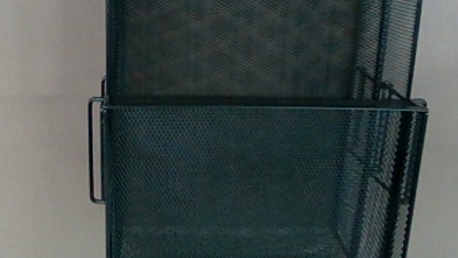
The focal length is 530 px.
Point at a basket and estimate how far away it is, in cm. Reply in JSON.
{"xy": [261, 124], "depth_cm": 55.2}
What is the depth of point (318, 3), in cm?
52.3
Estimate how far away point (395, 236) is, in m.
0.438
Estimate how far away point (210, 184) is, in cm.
56.9
